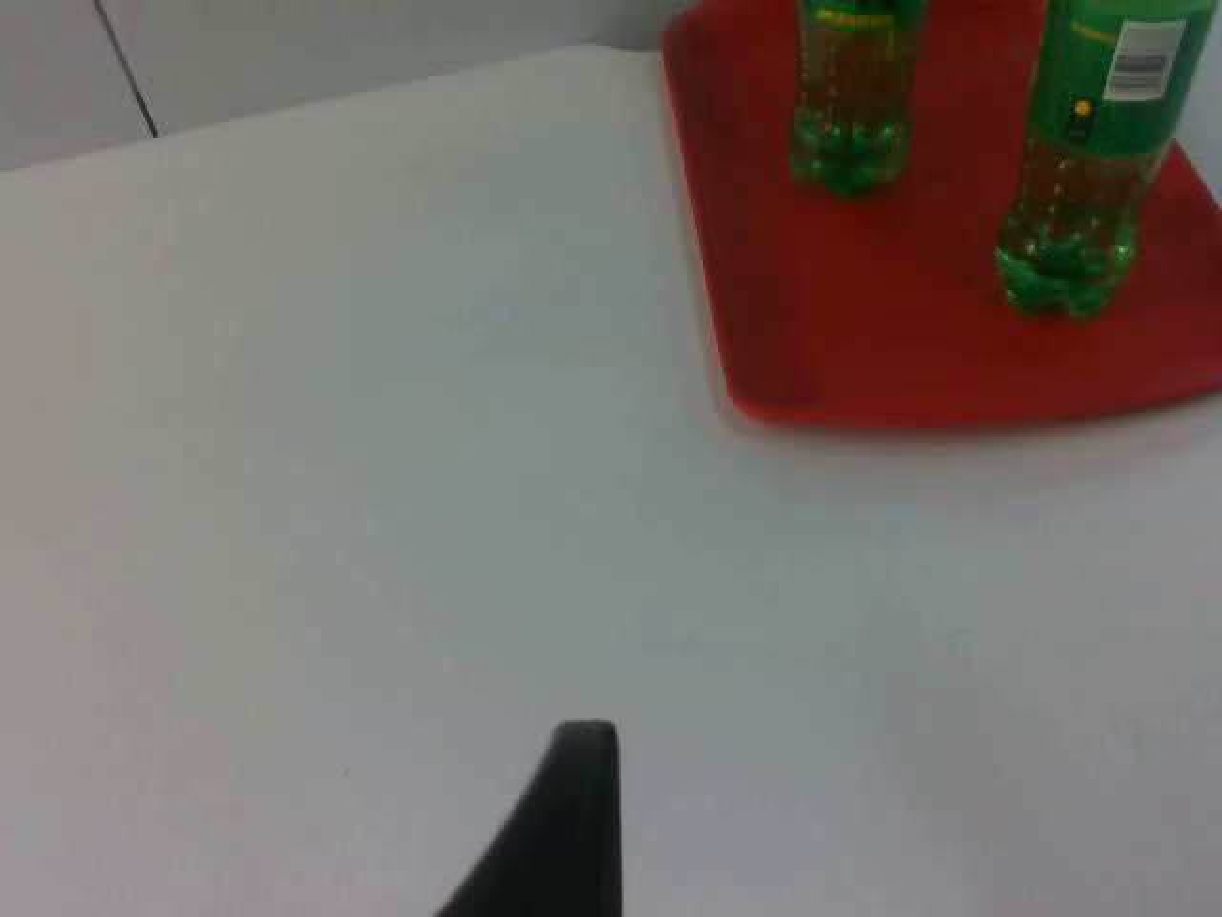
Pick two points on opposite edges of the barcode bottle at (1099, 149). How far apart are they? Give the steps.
Real size ~ 5.7 cm
Endpoints: (1024, 131), (1159, 165)
Size in pixels = sqrt((1159 - 1024)**2 + (165 - 131)**2) = 139 px
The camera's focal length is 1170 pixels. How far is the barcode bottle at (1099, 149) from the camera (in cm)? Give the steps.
Distance from the camera = focal length * real size / size in pixels = 1170 * 5.7 / 139 = 48.0 cm
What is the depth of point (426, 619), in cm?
47.4
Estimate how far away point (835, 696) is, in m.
0.439
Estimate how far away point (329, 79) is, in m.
0.713
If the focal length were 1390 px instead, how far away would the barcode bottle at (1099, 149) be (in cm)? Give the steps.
Distance from the camera = focal length * real size / size in pixels = 1390 * 5.7 / 139 = 57.0 cm
